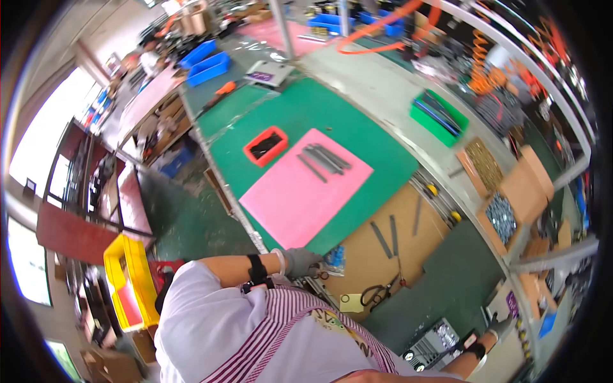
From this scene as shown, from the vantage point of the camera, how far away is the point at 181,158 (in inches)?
69.28

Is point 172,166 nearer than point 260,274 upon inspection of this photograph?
No

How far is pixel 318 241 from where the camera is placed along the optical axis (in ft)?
1.922

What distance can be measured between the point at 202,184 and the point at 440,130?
1833 millimetres

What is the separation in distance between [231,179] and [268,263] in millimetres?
496

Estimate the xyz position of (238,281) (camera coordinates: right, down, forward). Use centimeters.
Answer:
(-12.9, 17.9, 33.4)

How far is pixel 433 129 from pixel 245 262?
2.582 ft

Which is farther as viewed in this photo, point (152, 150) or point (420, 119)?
point (152, 150)

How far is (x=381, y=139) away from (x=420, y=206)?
29.1 cm

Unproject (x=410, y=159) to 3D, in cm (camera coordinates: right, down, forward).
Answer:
(39.4, -10.8, 64.8)

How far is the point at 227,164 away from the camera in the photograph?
0.792 meters

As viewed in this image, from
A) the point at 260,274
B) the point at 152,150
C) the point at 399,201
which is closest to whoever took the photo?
the point at 260,274

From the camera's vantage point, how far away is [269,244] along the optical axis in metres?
0.601

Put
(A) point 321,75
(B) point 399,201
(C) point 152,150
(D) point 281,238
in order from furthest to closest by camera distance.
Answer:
(C) point 152,150 > (A) point 321,75 > (B) point 399,201 > (D) point 281,238

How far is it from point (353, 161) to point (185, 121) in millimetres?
1635

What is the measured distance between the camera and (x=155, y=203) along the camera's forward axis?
1692 millimetres

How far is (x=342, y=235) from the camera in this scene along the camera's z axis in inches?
23.66

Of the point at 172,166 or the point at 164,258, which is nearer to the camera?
the point at 164,258

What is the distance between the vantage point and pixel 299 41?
1.051m

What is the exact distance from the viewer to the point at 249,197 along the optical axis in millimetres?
667

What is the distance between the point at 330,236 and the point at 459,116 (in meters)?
0.734

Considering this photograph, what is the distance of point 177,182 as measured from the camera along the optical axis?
172.7 cm

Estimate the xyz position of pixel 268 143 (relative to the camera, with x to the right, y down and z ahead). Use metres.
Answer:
(-0.138, -0.172, 0.726)
